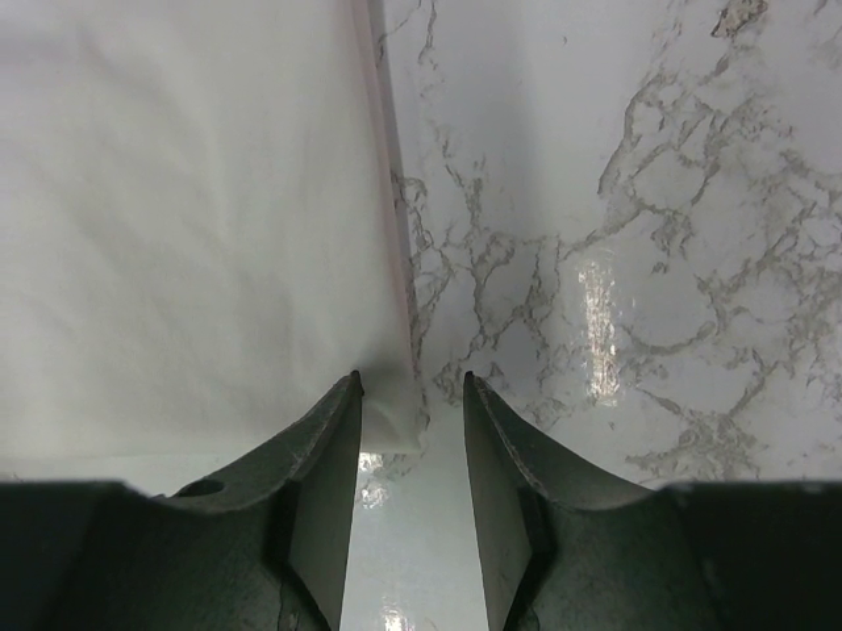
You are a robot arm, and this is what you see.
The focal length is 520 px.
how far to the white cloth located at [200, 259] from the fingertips roughly 7.7 centimeters
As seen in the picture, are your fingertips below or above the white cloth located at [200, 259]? below
